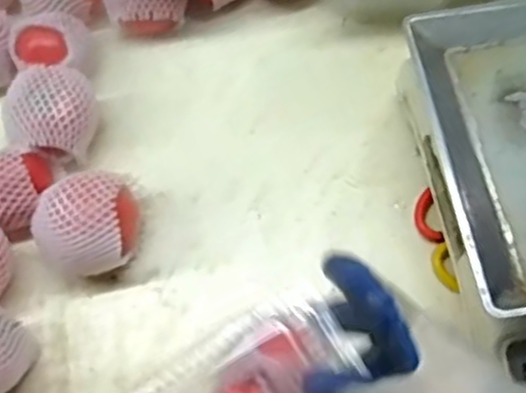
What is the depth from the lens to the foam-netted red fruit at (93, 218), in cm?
62.2
